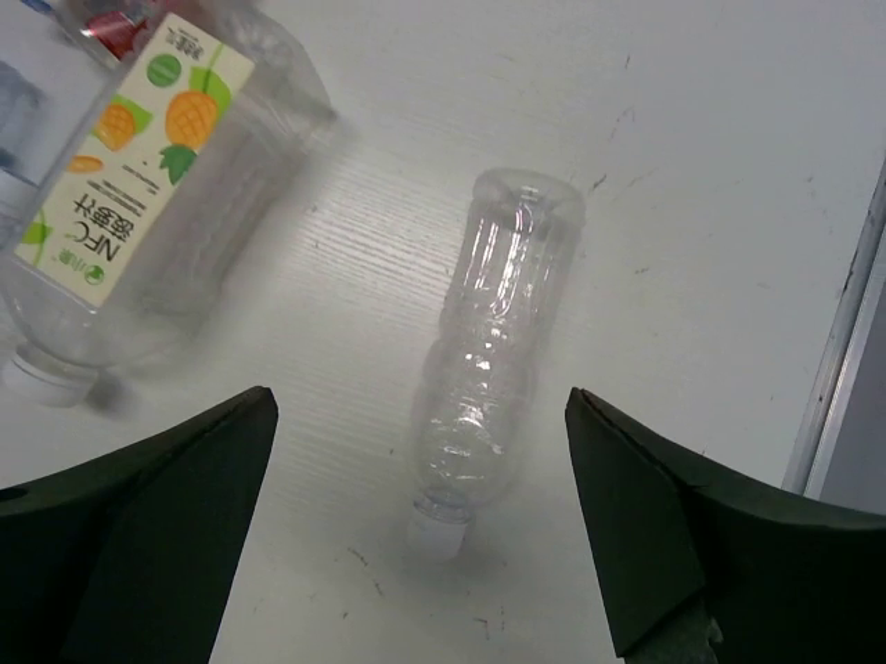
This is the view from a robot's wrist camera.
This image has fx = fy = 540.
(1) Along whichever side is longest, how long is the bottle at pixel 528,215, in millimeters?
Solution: 241 mm or so.
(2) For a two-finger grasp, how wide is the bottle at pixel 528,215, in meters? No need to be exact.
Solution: 0.06 m
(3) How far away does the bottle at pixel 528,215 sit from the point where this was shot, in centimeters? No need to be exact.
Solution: The depth is 33 cm.
